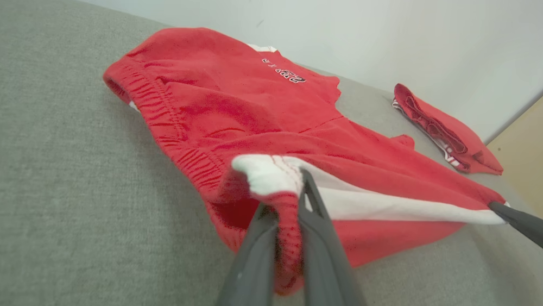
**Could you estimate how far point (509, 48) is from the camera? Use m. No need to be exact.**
0.78 m.

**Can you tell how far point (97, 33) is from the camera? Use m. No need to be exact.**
0.25 m.

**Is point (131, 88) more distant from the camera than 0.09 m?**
Yes.

